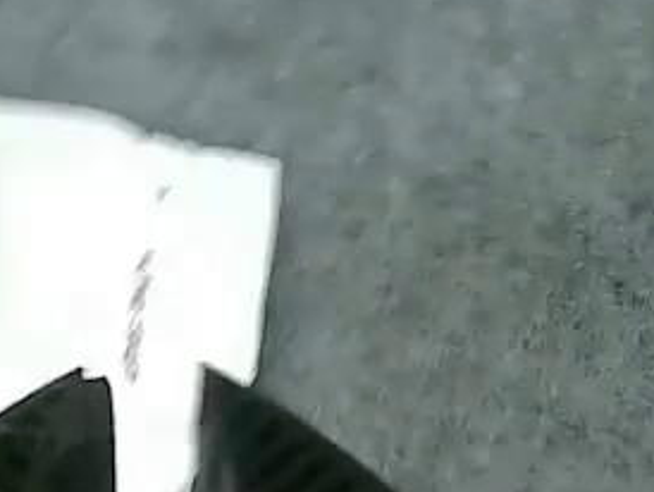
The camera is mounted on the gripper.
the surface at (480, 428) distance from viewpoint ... 24.1 cm
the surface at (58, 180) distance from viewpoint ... 21.2 cm
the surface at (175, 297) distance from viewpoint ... 22.0 cm
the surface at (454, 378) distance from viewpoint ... 23.9 cm
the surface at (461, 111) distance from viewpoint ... 23.3 cm
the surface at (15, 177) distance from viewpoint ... 20.9 cm
